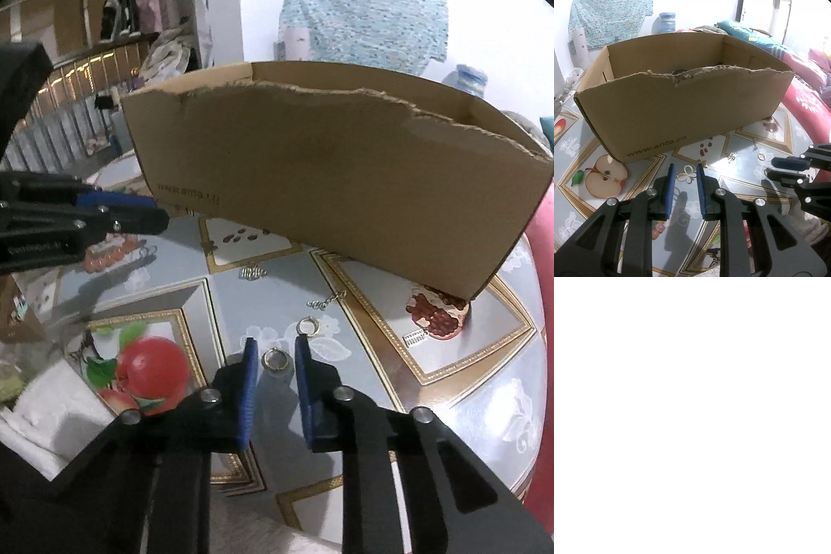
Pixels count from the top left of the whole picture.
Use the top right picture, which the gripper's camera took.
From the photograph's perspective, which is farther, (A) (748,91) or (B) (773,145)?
(B) (773,145)

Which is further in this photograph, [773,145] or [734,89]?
[773,145]

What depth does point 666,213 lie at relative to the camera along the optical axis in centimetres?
6.6

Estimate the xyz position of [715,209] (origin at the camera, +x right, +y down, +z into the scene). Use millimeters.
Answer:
(14, 42, 70)

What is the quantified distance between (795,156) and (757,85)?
0.514 ft

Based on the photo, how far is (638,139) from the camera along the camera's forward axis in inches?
5.07

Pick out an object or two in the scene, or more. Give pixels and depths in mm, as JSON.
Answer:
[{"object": "butterfly pendant", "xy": [686, 176], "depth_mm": 156}]

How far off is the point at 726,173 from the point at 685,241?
3.81 inches

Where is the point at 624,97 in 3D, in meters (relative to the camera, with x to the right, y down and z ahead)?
(-0.051, -0.031, 0.086)

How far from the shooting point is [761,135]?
0.211 metres

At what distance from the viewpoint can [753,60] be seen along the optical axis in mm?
230

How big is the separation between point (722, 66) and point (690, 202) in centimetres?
14.4

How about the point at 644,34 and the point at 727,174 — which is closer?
the point at 727,174

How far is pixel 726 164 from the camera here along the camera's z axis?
0.171 meters

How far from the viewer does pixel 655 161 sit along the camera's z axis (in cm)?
16.5

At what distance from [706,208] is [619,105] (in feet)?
0.315

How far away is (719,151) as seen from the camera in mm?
184

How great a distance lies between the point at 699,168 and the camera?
0.115 m
